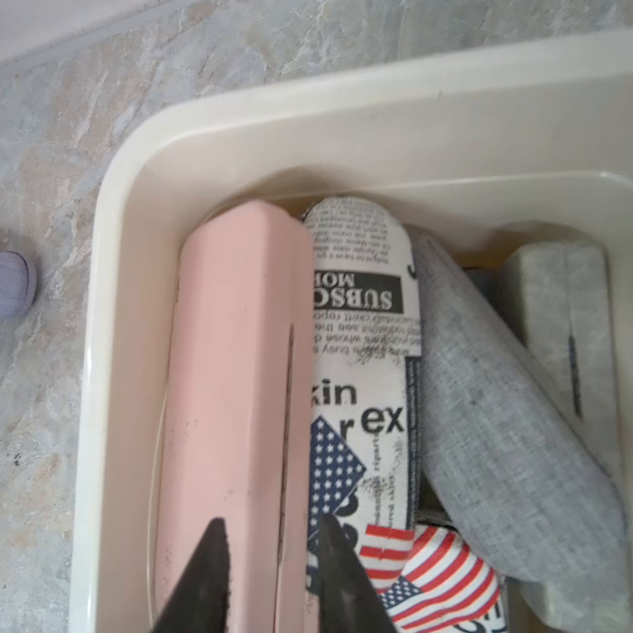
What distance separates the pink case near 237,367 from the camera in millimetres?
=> About 136mm
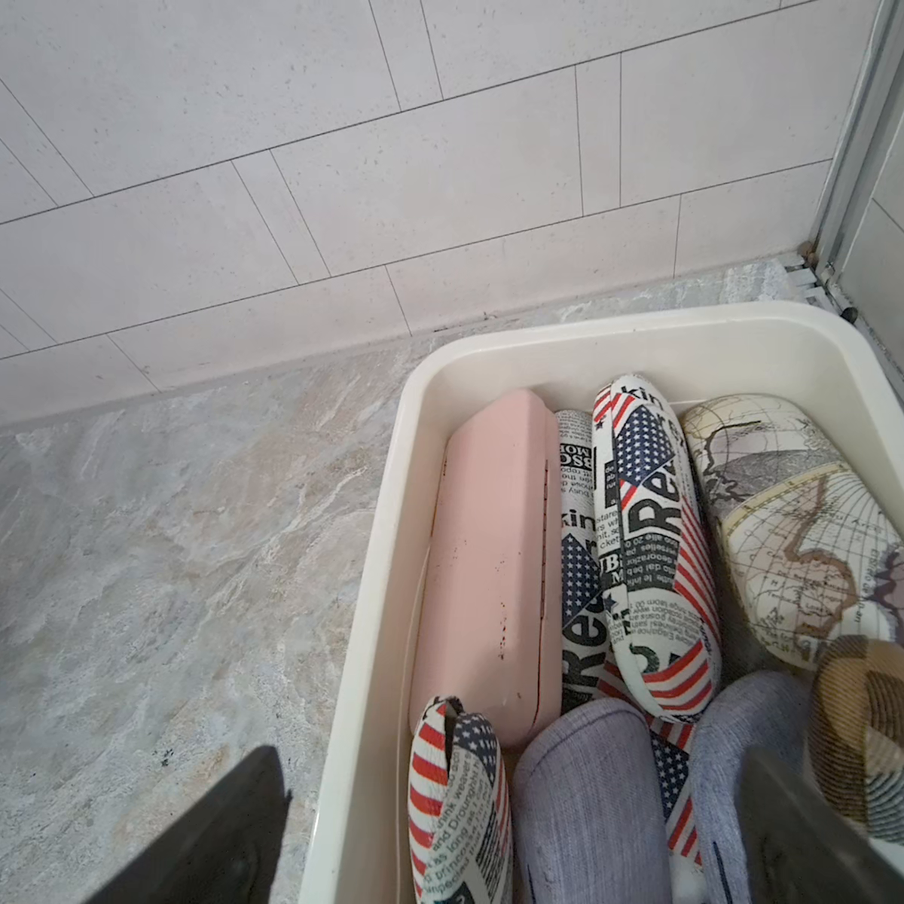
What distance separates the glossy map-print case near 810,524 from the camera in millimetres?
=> About 200mm
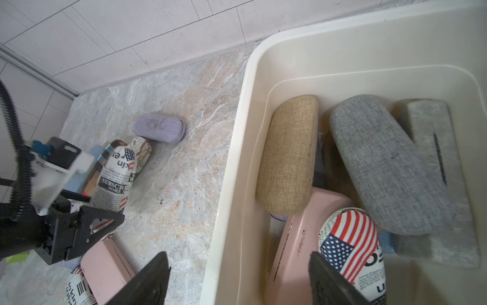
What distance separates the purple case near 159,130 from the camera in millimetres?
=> About 421mm
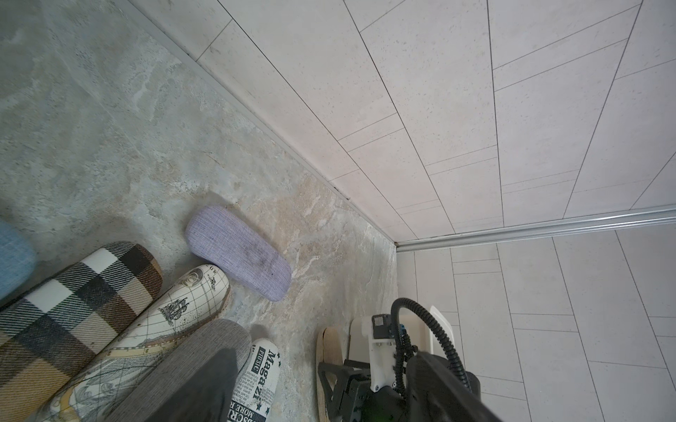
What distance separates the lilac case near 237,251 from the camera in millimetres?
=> About 280mm
